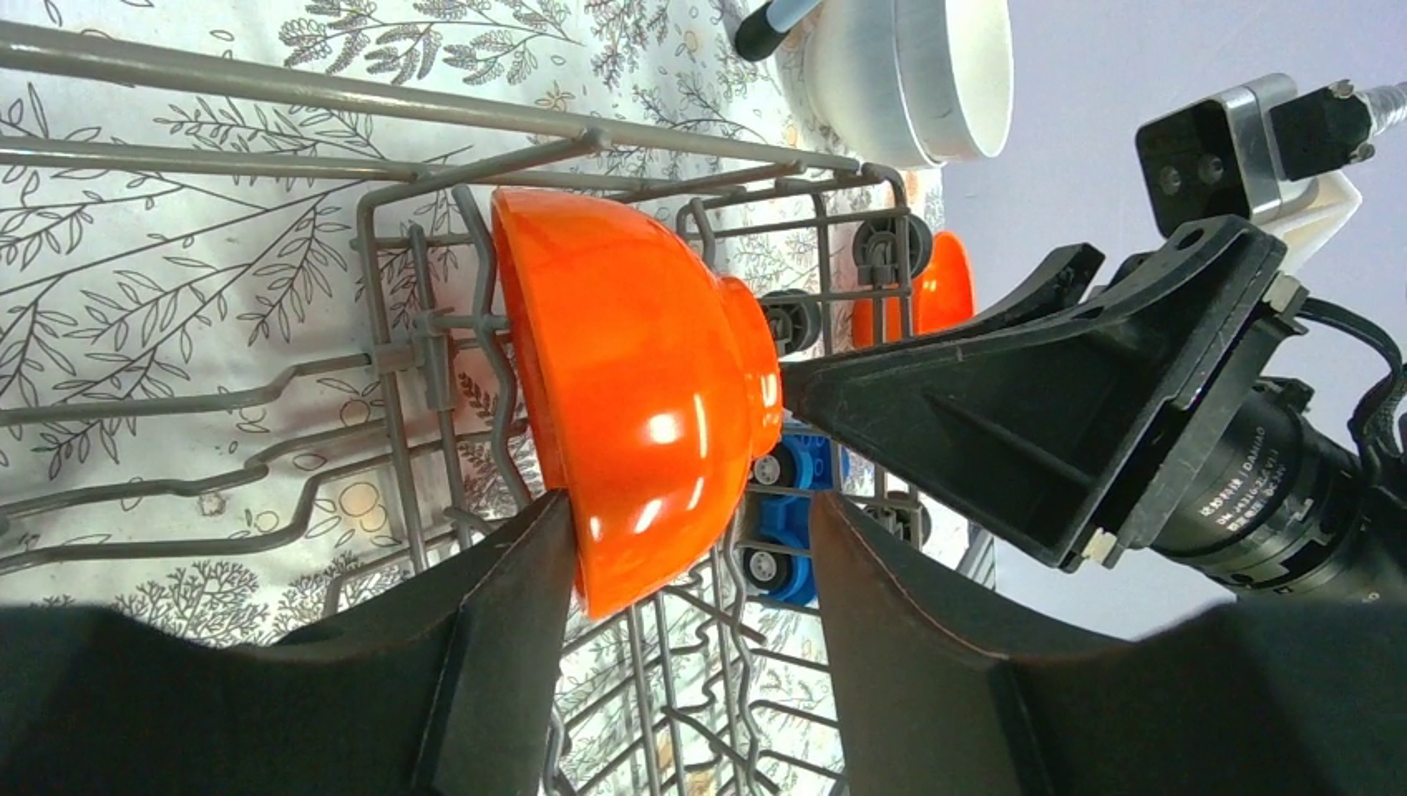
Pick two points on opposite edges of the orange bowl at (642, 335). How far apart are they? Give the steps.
Physical size ≈ 8.6 cm
Opposite edges: (612, 202), (691, 564)
Size in pixels = √((691 - 612)² + (564 - 202)²) = 371 px
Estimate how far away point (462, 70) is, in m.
0.222
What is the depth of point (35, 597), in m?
0.144
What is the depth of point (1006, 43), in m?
0.395
